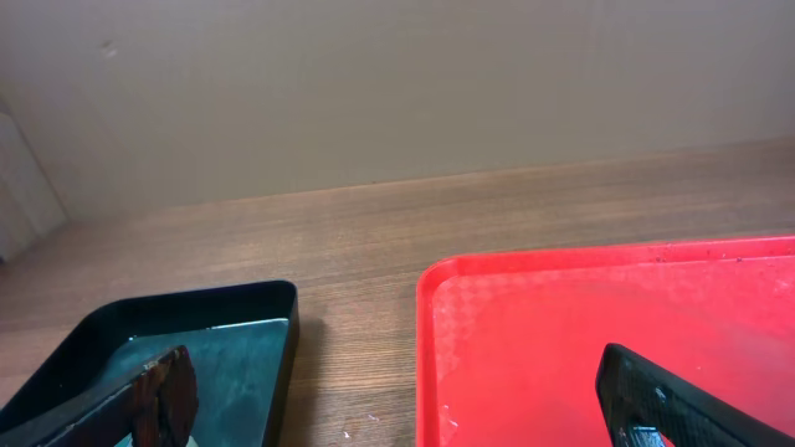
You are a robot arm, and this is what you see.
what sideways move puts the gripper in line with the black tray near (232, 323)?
Left 15.0 cm
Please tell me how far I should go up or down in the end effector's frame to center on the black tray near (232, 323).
Down 16.9 cm
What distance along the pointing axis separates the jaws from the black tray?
21.7 cm
